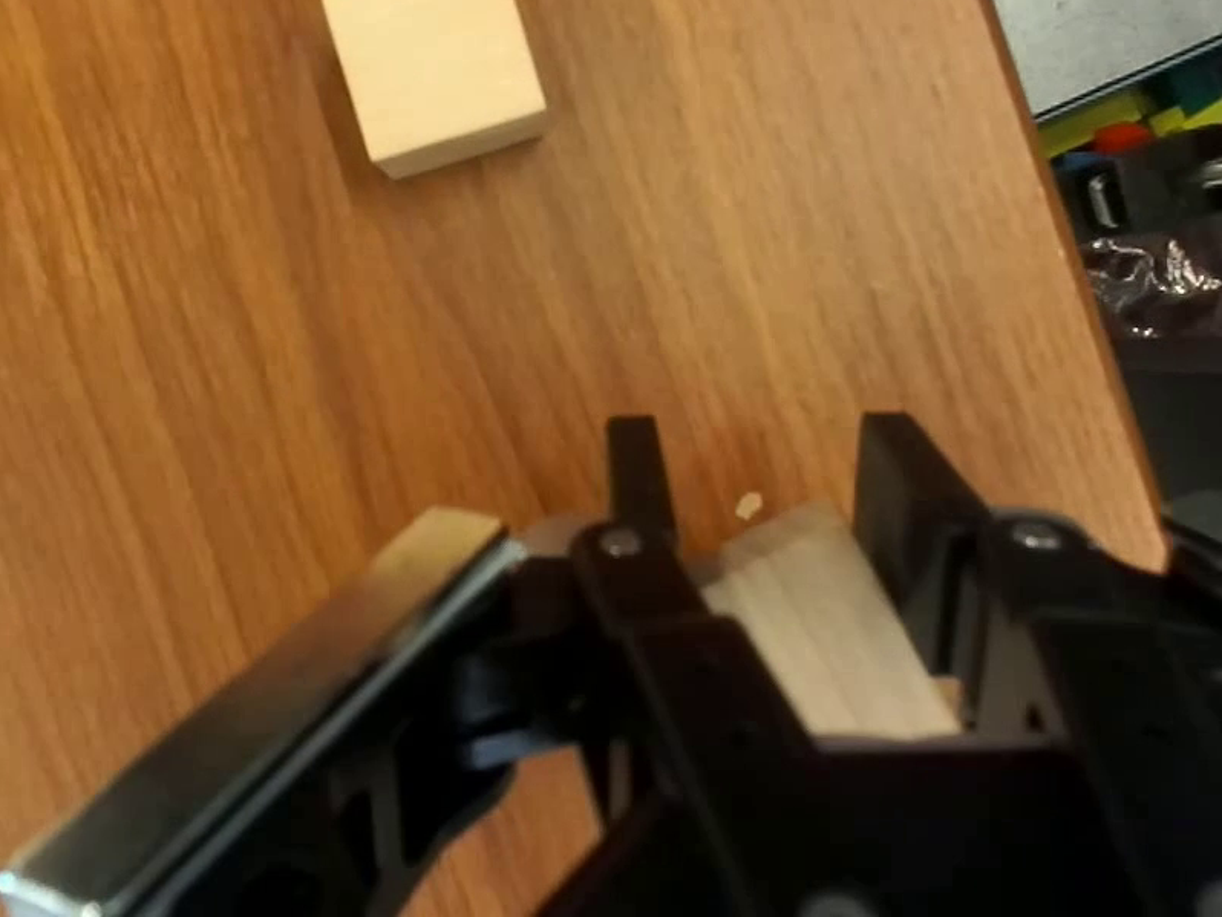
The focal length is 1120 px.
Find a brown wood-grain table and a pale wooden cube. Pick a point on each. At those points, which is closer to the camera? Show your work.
Brown wood-grain table: pixel (63, 398), depth ≈ 22.2 cm
Pale wooden cube: pixel (431, 57), depth ≈ 18.9 cm
Compare the depths: 18.9 < 22.2
Answer: pale wooden cube
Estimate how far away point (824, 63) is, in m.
0.222
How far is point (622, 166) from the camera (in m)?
0.223
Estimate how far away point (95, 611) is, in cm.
22.3
